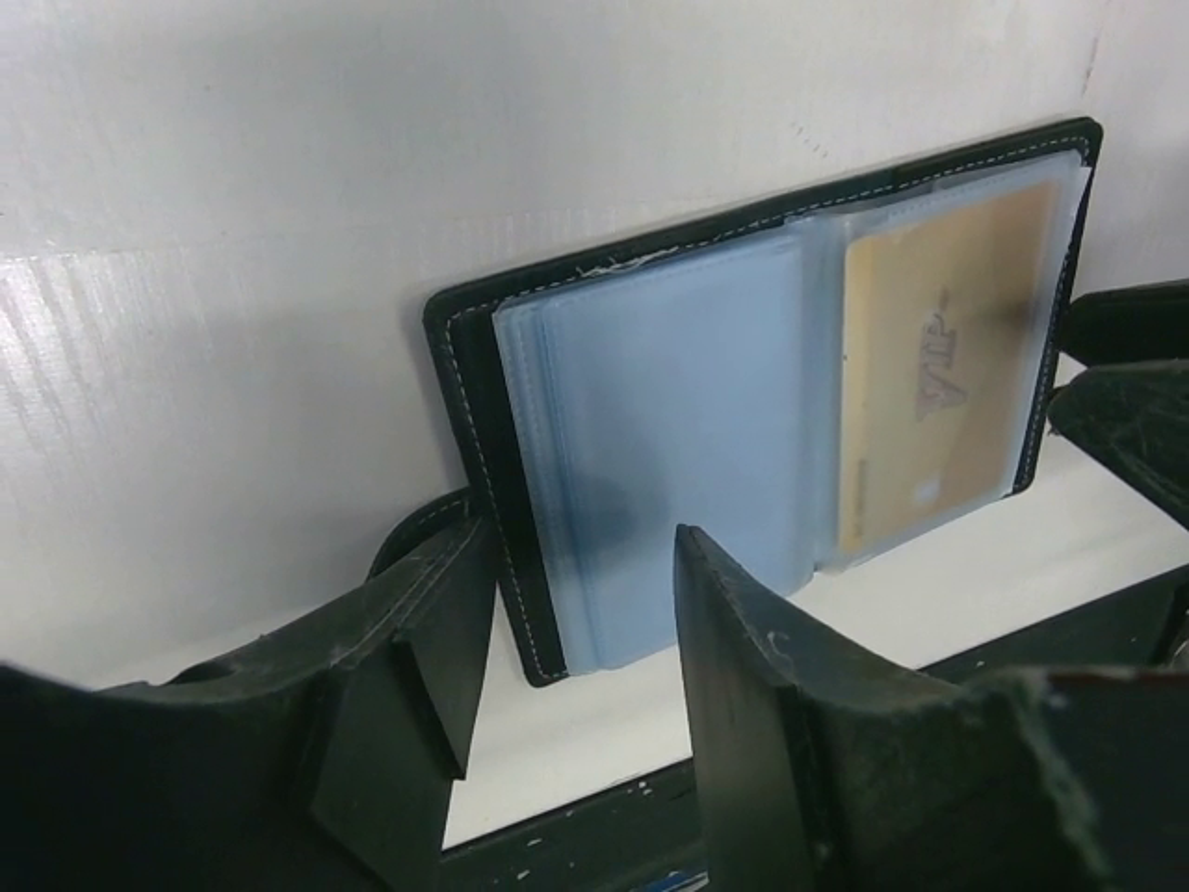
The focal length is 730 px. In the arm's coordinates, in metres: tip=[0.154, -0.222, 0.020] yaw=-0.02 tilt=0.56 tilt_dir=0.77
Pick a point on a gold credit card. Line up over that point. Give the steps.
Gold credit card: pixel (939, 301)
Spot straight below the gripper: (573, 521)
Offset right in the image ≈ 0.088 m
Offset up in the image ≈ 0.038 m
Image right, in the arm's axes = (cos(yaw), sin(yaw)) = (cos(-0.02), sin(-0.02)) = (1.000, -0.020)
Image up, in the arm's axes = (-sin(yaw), cos(yaw)) = (0.020, 1.000)
Move = offset right × image right + offset up × image up = 0.088 × (1.000, -0.020) + 0.038 × (0.020, 1.000) = (0.089, 0.036) m
Target = tip + move = (0.154, -0.222) + (0.089, 0.036) = (0.243, -0.186) m
Distance to move = √(0.089² + 0.036²) = 0.096 m
Lined up to begin with (within 0.02 m)? 0.096 ≥ 0.02, so no
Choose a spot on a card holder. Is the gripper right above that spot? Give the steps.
Card holder: pixel (807, 372)
Spot straight below the gripper: (573, 521)
Offset right in the image ≈ 0.055 m
Offset up in the image ≈ 0.025 m
Image right, in the arm's axes = (cos(yaw), sin(yaw)) = (cos(-0.02), sin(-0.02)) = (1.000, -0.020)
Image up, in the arm's axes = (-sin(yaw), cos(yaw)) = (0.020, 1.000)
Move = offset right × image right + offset up × image up = 0.055 × (1.000, -0.020) + 0.025 × (0.020, 1.000) = (0.056, 0.024) m
Target = tip + move = (0.154, -0.222) + (0.056, 0.024) = (0.210, -0.198) m
Distance to move = √(0.056² + 0.024²) = 0.061 m
Lined up (within 0.02 m)? 0.061 ≥ 0.02, so no
